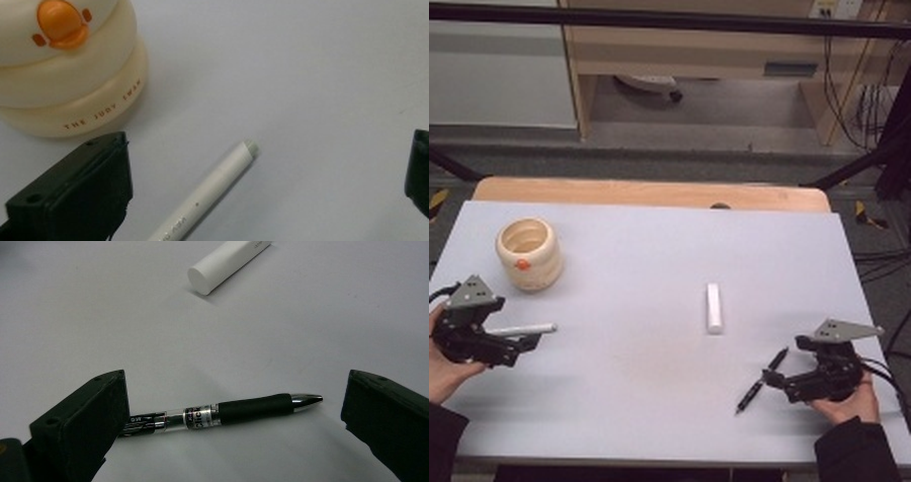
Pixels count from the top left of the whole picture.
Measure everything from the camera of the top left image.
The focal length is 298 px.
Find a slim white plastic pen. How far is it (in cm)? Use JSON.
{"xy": [186, 213], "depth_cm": 16.0}
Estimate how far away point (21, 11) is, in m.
0.118
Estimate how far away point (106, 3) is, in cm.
14.1
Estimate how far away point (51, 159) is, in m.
0.185
